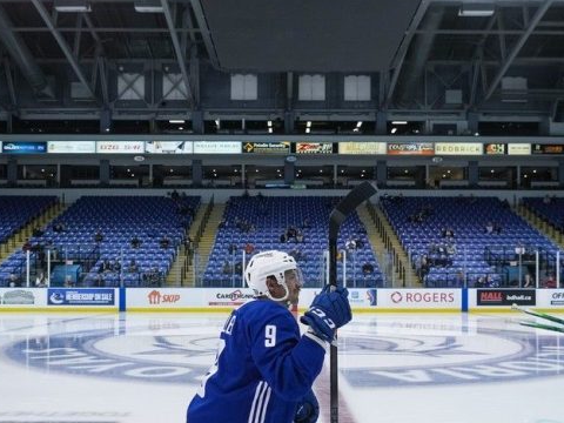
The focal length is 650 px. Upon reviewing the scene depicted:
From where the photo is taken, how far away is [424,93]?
2789cm

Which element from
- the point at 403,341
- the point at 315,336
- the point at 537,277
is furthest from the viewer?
the point at 537,277

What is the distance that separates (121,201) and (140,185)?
309 cm

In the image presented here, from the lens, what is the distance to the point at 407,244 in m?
22.2

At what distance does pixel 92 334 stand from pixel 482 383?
7.43 meters

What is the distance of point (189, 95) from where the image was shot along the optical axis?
27005 millimetres

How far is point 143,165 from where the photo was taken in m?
32.5

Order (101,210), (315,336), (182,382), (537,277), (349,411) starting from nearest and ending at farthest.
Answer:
(315,336) → (349,411) → (182,382) → (537,277) → (101,210)

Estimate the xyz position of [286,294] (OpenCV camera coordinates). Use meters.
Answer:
(0.02, 0.33, 2.58)

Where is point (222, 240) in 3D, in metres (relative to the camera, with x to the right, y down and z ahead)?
(-2.13, 1.06, 23.88)

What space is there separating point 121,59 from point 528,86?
17.6 metres

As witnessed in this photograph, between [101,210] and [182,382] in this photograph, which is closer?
[182,382]

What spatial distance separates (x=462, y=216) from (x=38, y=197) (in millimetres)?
17756

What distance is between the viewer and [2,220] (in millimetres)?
26119

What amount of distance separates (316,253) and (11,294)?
8.50 m

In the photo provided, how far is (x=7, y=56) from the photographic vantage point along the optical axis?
28.0m

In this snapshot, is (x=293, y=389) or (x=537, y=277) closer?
(x=293, y=389)

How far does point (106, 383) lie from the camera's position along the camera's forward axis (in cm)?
667

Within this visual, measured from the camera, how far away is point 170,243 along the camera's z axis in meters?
22.4

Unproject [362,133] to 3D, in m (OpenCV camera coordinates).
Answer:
(3.47, -3.34, 28.00)

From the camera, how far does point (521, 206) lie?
1086 inches

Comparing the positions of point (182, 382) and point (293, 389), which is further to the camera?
point (182, 382)

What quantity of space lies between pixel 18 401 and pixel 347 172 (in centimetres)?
2653
